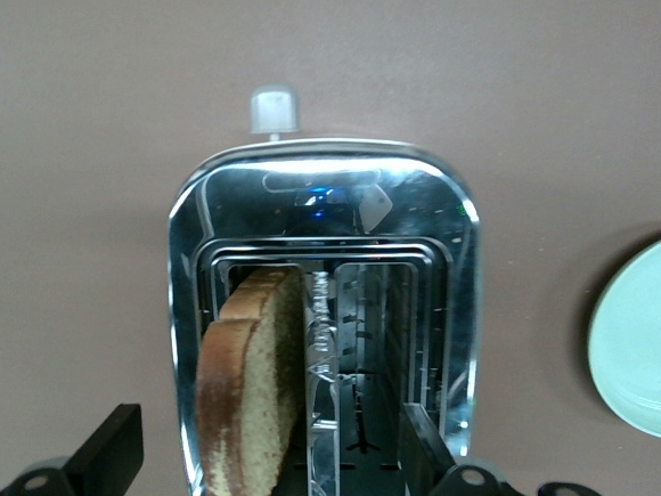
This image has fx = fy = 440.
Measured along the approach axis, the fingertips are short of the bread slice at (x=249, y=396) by 0.020m.
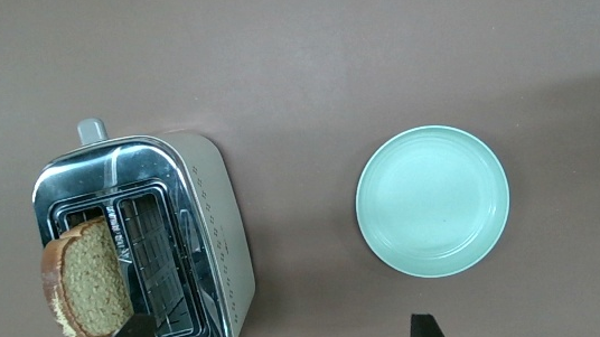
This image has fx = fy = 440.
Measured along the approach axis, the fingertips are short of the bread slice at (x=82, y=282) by 0.209m.
